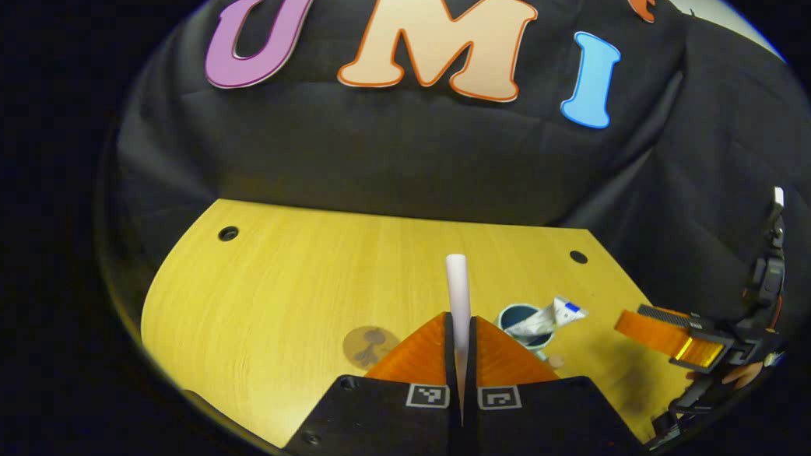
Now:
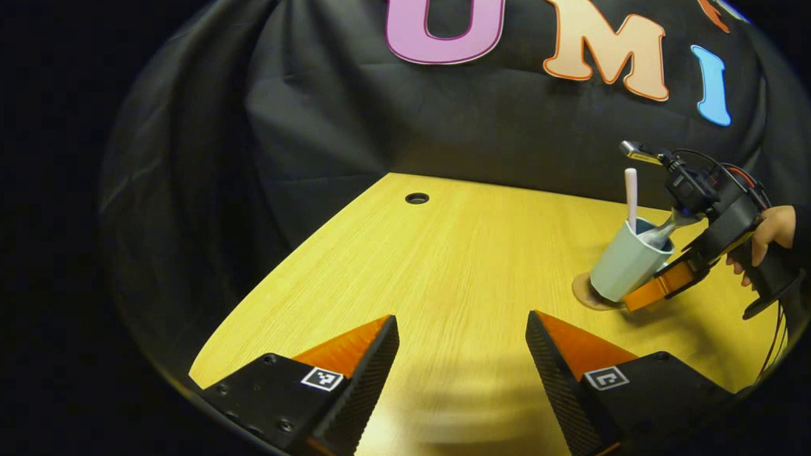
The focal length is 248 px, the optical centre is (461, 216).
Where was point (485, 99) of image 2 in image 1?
[280, 120]
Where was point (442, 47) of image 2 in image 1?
[243, 67]
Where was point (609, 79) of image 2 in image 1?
[428, 81]
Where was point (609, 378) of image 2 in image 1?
on the gripper
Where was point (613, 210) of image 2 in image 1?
[437, 234]
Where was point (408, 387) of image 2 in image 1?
out of view
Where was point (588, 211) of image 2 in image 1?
[402, 238]
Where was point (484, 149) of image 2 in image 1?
[286, 175]
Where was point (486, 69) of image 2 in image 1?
[282, 85]
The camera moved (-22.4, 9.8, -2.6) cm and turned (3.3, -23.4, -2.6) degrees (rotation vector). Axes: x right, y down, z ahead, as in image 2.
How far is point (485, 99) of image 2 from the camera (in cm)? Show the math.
In image 1: (280, 120)
Lens distortion: too large to triangulate
Depth by eye ≈ 50.2 cm
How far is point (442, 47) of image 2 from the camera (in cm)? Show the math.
In image 1: (243, 67)
Lens distortion: too large to triangulate
Depth by eye ≈ 43.3 cm
